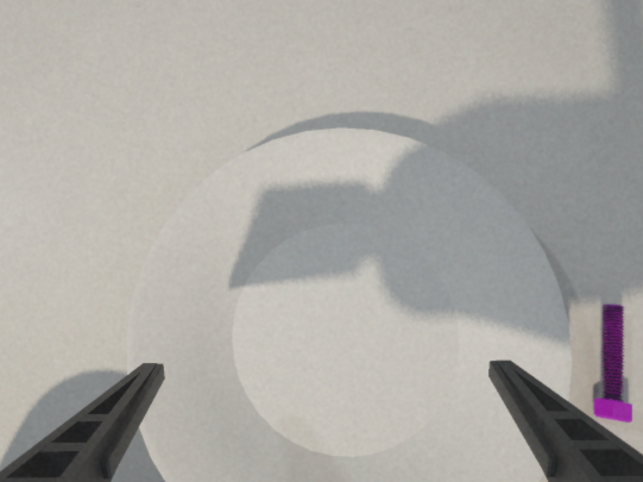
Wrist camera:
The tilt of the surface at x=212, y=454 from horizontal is 32 degrees.
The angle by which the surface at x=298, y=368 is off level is 0 degrees.
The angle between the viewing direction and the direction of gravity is 15 degrees.
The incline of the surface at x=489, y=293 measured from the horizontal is 31 degrees.
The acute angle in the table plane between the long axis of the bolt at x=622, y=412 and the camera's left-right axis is 80 degrees.
